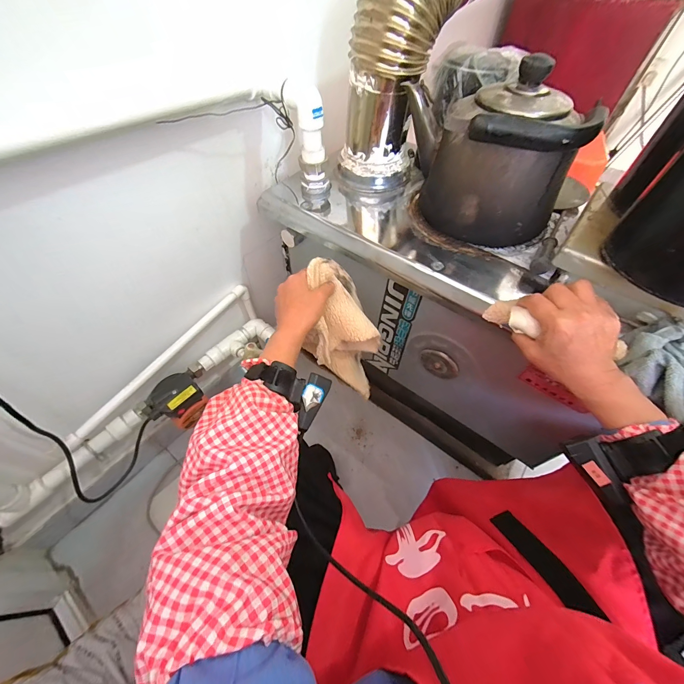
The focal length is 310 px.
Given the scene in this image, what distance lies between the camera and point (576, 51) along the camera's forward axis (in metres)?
1.005

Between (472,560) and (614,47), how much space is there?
4.812 feet

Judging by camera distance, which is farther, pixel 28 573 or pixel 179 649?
pixel 28 573

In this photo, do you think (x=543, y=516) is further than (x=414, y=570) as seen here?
Yes

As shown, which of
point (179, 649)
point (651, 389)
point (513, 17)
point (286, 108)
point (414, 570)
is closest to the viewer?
point (179, 649)

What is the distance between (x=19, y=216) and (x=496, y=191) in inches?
26.94

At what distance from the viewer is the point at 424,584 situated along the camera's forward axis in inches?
14.45

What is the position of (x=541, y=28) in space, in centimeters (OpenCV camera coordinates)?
(65.6, -103.3, 101.8)

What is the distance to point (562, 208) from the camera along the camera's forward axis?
1.857 feet

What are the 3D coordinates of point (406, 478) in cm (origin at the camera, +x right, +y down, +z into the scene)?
(17.3, 36.5, 82.5)

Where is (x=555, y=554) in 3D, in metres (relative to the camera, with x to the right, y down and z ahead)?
(0.277, 0.276, 0.401)

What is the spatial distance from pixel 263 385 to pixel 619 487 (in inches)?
15.19

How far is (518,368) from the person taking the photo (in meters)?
0.499

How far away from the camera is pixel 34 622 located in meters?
0.583

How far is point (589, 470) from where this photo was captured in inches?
13.11

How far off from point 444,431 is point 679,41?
1.906 meters

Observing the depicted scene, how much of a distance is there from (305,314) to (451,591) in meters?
0.364

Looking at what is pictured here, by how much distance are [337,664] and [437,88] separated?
2.713 feet

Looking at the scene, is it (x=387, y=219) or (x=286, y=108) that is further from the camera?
(x=387, y=219)

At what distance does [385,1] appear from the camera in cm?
42.5

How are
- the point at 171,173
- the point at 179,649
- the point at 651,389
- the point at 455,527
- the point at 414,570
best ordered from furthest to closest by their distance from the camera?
the point at 171,173 > the point at 455,527 > the point at 414,570 > the point at 651,389 > the point at 179,649

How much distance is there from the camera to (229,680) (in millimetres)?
161

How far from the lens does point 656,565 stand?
1.010 feet
